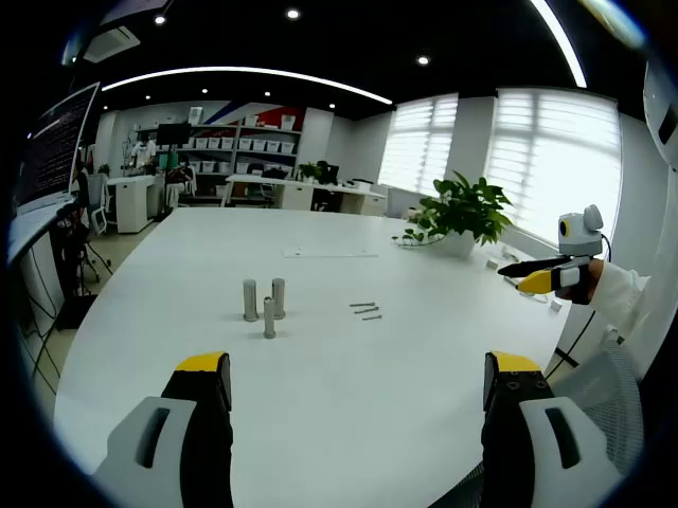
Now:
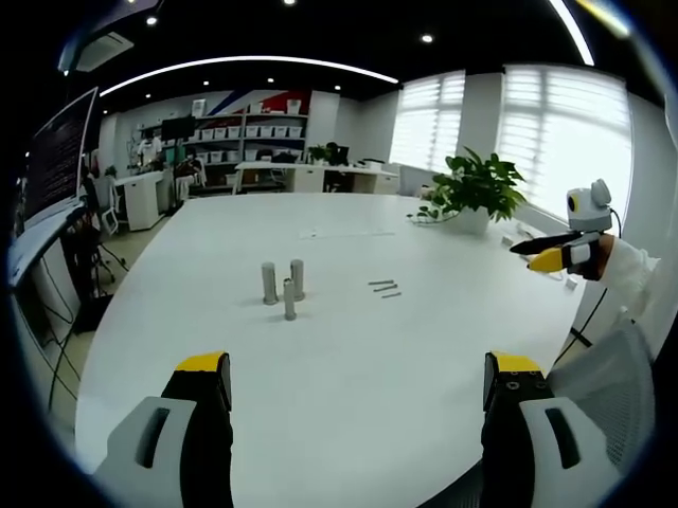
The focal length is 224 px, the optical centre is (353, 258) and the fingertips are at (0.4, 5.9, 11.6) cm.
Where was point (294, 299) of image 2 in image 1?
[274, 318]
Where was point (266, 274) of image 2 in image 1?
[247, 291]
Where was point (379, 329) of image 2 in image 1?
[359, 351]
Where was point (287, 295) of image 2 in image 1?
[267, 314]
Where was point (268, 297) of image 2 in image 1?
[248, 314]
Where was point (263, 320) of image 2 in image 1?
[243, 336]
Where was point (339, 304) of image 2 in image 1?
[319, 324]
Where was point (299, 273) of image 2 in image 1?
[280, 292]
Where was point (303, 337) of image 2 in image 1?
[284, 354]
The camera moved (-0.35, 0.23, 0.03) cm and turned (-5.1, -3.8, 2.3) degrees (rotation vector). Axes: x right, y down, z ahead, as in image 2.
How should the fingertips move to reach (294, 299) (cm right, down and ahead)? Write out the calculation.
In image 1: (274, 318)
Lens distortion: small
Corrected for the turn = (274, 318) rotated by (5.1, 3.8, -2.3) degrees = (294, 299)
Shift in x = 294 - 294 = 0 px, too small to triangulate
Depth ≈ 29.8 cm
Right of the camera ≈ -8.2 cm
Down from the camera ≈ 5.8 cm
From the fingertips = (right, down, depth) - fingertips = (-8.2, 5.8, 29.8) - (0.4, 5.9, 11.6) = (-8.6, -0.1, 18.2) cm
If I closed now, would that point be between the fingertips? no
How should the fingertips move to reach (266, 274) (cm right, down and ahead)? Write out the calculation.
In image 1: (247, 291)
Lens distortion: small
Corrected for the turn = (247, 291) rotated by (5.1, 3.8, -2.3) degrees = (267, 274)
Shift in x = 267 - 266 = 1 px, too small to triangulate
Depth ≈ 30.7 cm
Right of the camera ≈ -12.6 cm
Down from the camera ≈ 2.4 cm
From the fingertips = (right, down, depth) - fingertips = (-12.6, 2.4, 30.7) - (0.4, 5.9, 11.6) = (-13.0, -3.5, 19.1) cm
If I closed now, would that point be between the fingertips? no
